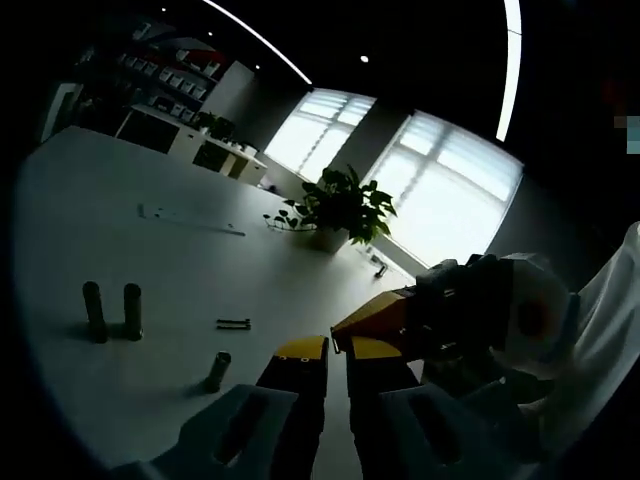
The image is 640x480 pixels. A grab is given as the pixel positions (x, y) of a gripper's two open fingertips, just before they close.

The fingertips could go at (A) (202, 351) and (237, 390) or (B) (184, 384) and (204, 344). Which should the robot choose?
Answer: A

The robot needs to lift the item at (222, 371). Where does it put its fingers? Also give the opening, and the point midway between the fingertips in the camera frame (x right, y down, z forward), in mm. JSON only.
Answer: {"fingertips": [[189, 370], [243, 375]], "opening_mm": 57, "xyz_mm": [-110, 123, 151]}

